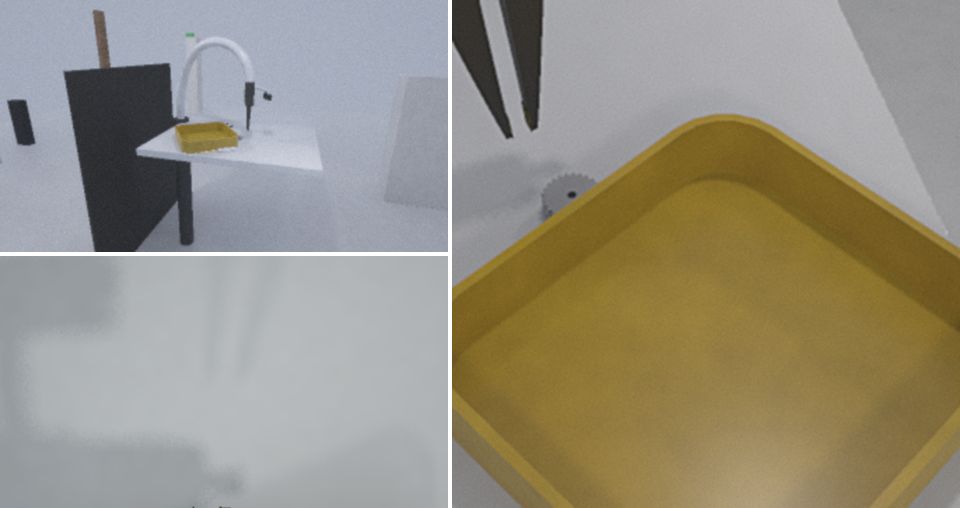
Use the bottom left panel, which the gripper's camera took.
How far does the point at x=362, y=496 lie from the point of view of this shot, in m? 0.201
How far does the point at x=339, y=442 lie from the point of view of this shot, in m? 0.192
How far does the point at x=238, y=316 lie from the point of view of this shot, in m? 0.173
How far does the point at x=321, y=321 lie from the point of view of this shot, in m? 0.180
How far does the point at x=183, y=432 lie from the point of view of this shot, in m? 0.177
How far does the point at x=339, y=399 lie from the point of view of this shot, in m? 0.188
